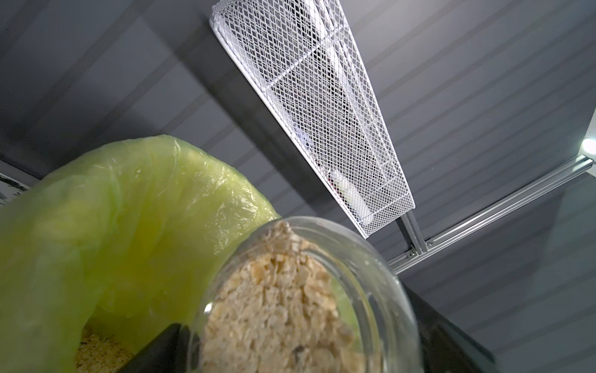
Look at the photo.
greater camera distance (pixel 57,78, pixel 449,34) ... pixel 449,34
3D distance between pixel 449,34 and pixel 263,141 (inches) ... 13.4
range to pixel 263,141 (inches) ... 17.4
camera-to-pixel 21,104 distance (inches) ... 13.3
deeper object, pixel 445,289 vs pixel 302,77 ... pixel 445,289
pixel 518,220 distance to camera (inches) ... 26.9
